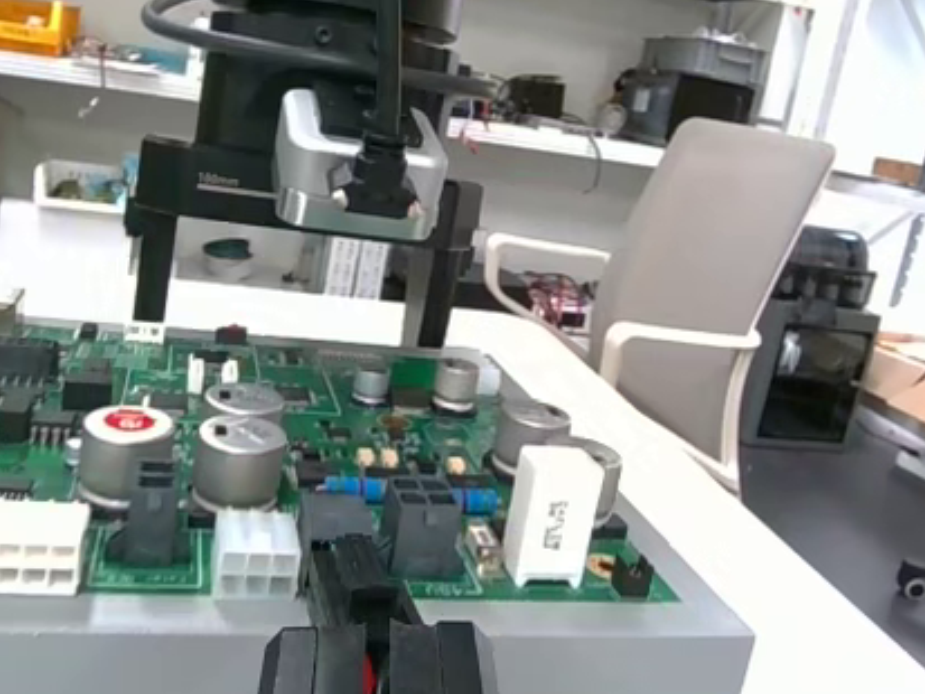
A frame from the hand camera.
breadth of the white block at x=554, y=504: 1.8cm
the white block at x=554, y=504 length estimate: 2.8cm
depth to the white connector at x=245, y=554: 16.0cm
